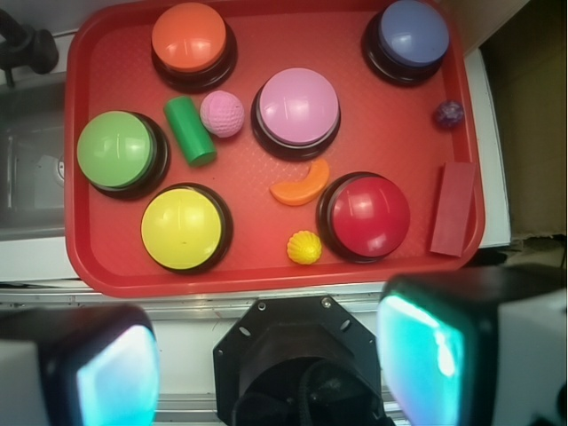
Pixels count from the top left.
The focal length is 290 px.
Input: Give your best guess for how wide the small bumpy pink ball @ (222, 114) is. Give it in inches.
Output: 1.6in
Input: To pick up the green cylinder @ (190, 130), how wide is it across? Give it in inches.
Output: 1.0in
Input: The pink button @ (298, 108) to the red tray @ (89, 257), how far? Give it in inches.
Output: 9.6in
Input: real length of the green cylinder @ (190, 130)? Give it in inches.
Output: 2.5in
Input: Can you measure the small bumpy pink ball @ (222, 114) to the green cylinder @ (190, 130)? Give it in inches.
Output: 1.3in
